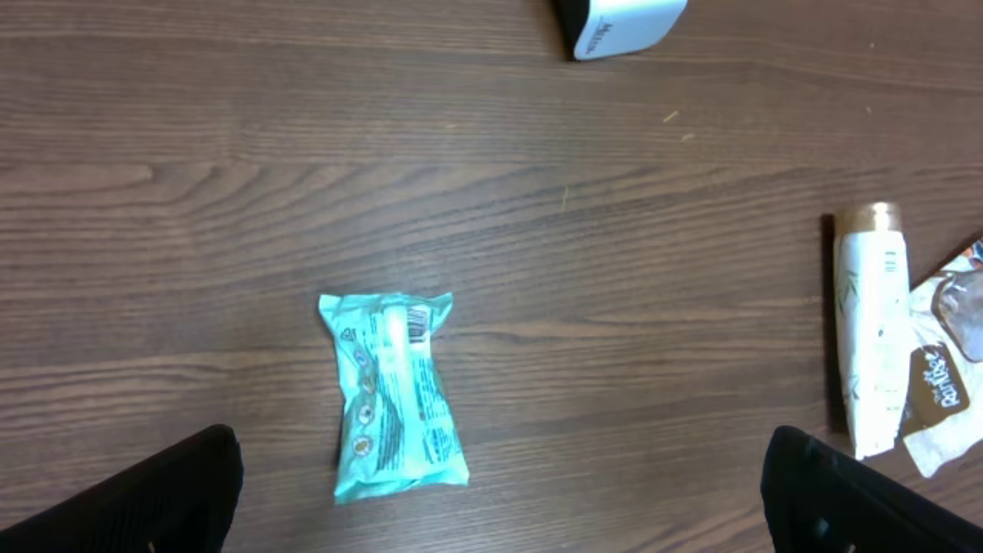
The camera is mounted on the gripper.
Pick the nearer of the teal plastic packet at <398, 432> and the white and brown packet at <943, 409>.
The teal plastic packet
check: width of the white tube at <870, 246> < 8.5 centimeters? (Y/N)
Y
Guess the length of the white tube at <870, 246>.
Roughly 20.8 centimeters
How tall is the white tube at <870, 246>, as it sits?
Roughly 4.5 centimeters
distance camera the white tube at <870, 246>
Roughly 41.5 centimeters
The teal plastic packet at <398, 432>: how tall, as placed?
Roughly 3.3 centimeters
